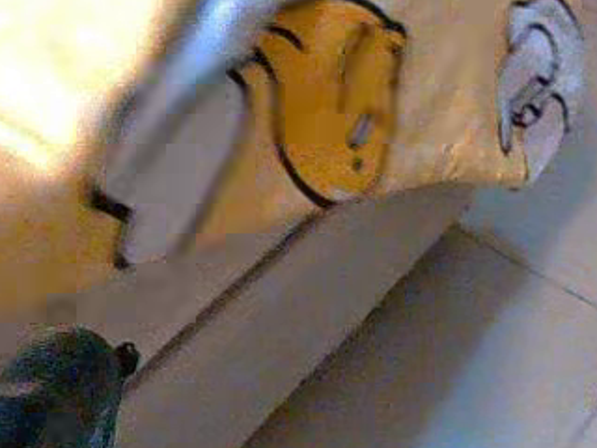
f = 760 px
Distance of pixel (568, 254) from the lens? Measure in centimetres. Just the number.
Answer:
92
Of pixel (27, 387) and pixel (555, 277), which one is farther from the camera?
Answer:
pixel (555, 277)
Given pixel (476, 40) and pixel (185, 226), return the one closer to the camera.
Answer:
pixel (185, 226)
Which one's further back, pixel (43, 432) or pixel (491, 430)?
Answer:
pixel (491, 430)
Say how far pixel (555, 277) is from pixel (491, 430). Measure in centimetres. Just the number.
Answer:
21
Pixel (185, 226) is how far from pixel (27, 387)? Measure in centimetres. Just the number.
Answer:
27
